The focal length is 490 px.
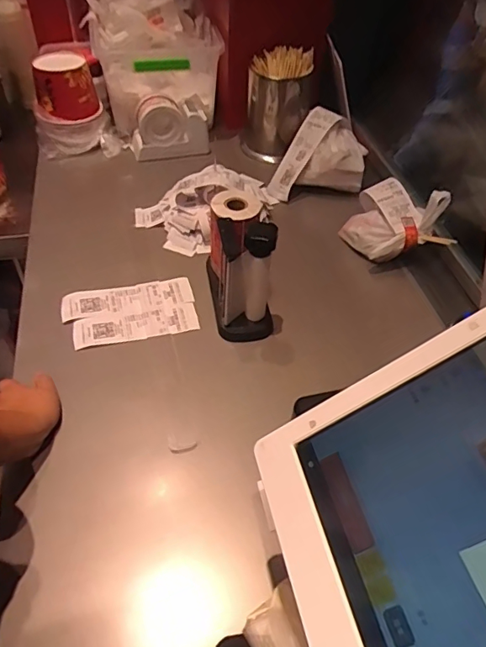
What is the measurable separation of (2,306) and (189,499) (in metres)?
1.028

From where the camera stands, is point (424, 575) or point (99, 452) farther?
point (99, 452)

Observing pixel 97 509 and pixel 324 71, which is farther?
pixel 324 71

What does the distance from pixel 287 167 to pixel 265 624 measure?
73.7 cm

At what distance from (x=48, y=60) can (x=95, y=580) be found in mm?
868

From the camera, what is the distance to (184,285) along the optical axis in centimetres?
75.6

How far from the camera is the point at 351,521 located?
319 mm

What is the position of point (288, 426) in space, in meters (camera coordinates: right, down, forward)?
(0.034, 0.077, 0.369)

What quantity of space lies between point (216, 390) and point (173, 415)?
0.065 meters

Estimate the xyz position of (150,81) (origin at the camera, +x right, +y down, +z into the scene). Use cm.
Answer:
(-20.0, -52.1, 105.8)

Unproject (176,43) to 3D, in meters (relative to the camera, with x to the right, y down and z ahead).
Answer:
(-0.141, -0.592, 1.036)

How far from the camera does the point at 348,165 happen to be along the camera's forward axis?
0.876 metres

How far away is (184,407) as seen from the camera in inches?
24.29

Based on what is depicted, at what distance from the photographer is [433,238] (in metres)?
0.742

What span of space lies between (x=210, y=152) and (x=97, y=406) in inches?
23.59

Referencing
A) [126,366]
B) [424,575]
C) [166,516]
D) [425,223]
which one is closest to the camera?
[424,575]

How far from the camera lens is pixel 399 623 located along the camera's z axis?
0.911 feet

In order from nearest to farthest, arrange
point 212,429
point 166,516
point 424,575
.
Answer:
1. point 424,575
2. point 166,516
3. point 212,429

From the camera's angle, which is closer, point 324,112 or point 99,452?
point 99,452

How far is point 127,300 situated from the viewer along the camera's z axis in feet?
2.406

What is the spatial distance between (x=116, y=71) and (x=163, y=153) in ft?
0.621

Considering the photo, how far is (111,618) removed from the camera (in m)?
0.460

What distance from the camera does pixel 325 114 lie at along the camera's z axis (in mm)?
904
